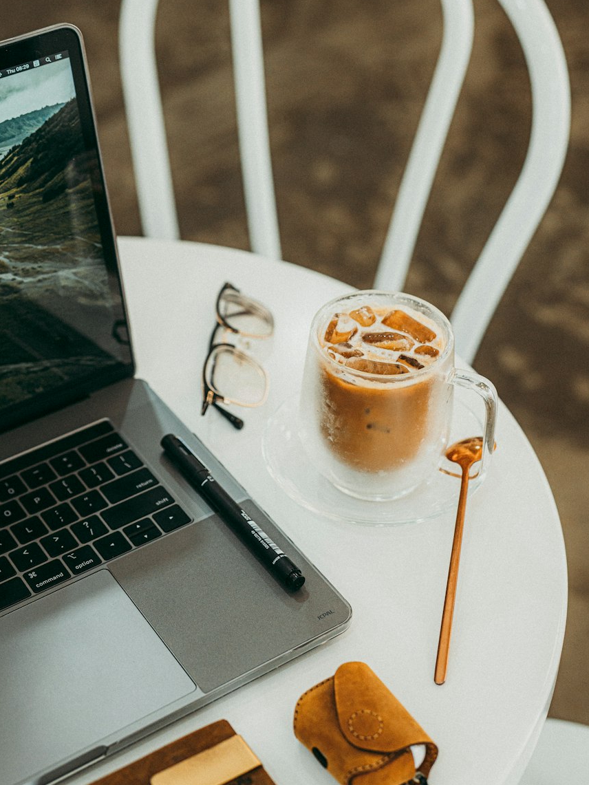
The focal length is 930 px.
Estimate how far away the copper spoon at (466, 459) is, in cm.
64.4
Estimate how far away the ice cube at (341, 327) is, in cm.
66.3
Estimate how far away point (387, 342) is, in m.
0.653
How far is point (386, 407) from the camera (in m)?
0.651
